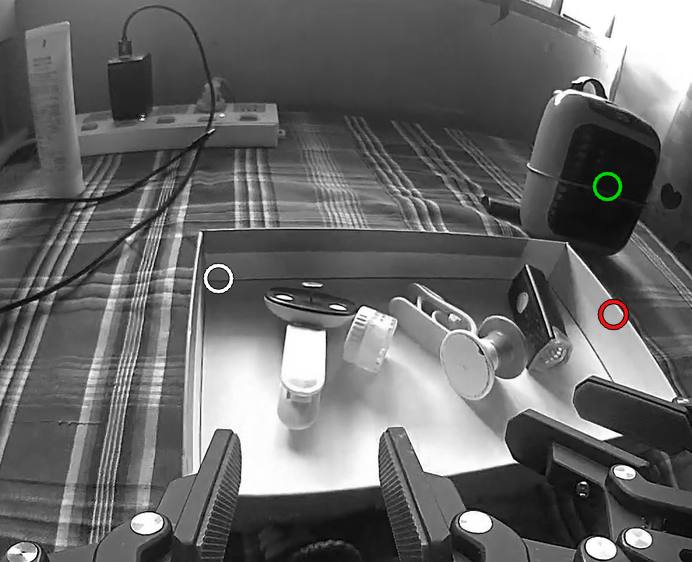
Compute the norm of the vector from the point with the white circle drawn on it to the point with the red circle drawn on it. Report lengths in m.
0.238 meters
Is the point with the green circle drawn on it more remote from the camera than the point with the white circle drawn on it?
yes
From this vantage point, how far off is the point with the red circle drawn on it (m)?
0.229 meters
